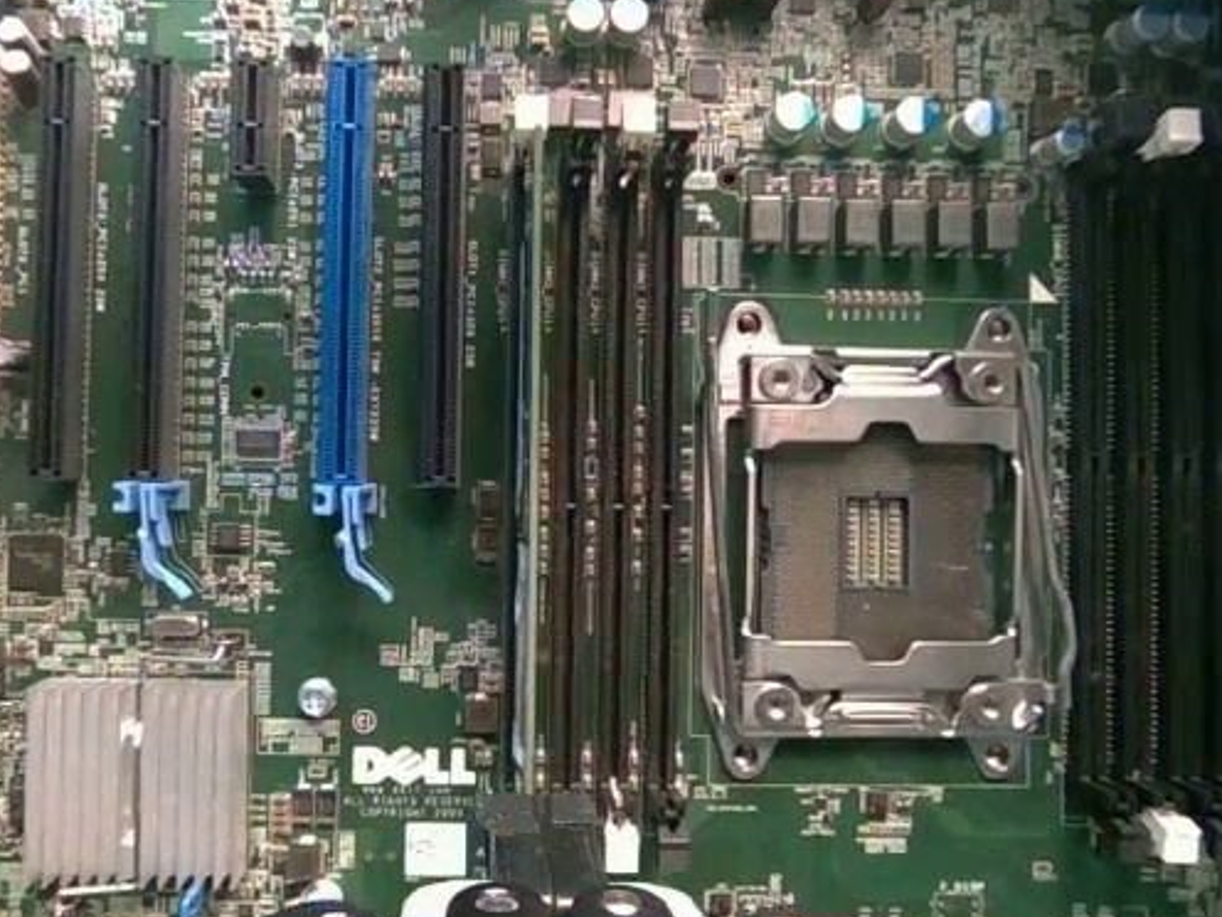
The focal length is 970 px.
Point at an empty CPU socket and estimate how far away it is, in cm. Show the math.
Pixel: (865, 513)
Opposite edges: (877, 348), (877, 738)
Apparent span = 738 - 348 = 390 px
True span: about 8.4 cm
Depth = focal length * true span / apparent span = 970 * 8.4 / 390 = 20.9 cm
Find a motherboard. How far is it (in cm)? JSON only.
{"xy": [274, 661], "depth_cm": 21.1}
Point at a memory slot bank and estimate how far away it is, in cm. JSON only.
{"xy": [607, 464], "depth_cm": 21.1}
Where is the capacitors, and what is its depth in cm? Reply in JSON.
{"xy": [846, 114], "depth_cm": 20.9}
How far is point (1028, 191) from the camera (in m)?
0.217
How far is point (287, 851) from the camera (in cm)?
21.0
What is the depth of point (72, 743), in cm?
19.8
